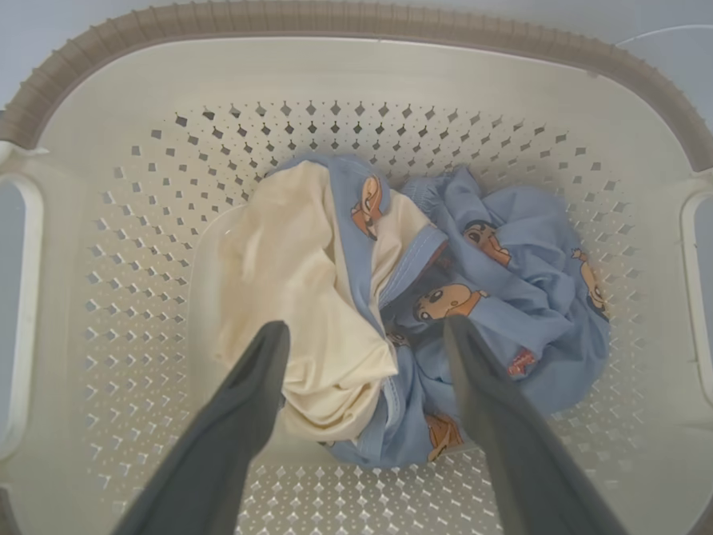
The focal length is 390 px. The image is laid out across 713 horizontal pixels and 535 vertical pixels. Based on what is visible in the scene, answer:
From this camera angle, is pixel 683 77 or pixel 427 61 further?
pixel 683 77

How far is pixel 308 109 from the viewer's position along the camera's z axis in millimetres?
189

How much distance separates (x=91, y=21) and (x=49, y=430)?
164mm

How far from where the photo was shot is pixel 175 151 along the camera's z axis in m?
0.193

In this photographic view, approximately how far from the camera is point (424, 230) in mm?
197

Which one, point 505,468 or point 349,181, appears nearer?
point 505,468

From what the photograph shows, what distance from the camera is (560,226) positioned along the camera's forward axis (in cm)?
19.2

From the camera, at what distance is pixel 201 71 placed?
0.523 feet

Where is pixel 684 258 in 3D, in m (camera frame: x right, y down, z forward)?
(0.147, -0.004, 0.164)

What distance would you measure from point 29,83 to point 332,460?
0.743ft

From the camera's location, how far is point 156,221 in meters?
0.206

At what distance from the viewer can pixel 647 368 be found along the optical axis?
18.3cm

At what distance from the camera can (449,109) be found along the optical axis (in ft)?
0.624

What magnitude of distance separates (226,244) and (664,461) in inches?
9.88

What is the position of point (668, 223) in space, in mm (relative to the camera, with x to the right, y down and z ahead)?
(144, -20, 169)

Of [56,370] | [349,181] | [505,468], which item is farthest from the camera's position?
[349,181]

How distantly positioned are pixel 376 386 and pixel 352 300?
46mm

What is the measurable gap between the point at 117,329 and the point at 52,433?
0.163ft

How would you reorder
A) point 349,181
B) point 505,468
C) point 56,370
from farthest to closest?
point 349,181 > point 56,370 > point 505,468

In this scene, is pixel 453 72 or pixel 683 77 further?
pixel 683 77

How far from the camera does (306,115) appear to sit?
0.193 meters

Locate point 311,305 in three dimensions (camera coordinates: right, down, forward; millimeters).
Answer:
(-17, 14, 151)

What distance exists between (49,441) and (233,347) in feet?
0.242
